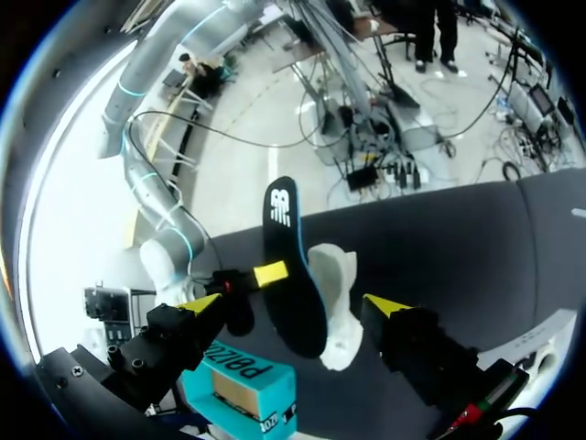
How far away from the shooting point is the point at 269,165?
1770mm

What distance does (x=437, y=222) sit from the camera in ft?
1.122

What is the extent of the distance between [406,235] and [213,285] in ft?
1.276

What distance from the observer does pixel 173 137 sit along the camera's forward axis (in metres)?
2.882

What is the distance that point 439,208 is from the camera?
0.343 meters

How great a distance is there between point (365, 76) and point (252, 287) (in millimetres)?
2118

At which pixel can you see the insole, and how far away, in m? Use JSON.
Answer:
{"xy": [291, 276], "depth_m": 0.242}

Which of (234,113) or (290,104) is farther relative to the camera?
(234,113)

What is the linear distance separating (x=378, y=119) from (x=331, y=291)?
42.06 inches

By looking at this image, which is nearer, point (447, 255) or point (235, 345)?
point (447, 255)

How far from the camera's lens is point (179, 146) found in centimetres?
301.1

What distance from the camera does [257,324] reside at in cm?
52.1

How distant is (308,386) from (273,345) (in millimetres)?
162

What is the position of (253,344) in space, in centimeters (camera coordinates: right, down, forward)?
(-12.7, 37.3, 51.3)

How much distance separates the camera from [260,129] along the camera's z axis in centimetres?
200.9

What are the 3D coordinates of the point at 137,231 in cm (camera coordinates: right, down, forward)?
(-179.1, 7.6, 169.1)

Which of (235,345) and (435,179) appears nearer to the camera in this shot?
(235,345)

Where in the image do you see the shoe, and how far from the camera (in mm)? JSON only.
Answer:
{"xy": [336, 303], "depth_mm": 328}

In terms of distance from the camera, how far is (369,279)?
398 millimetres
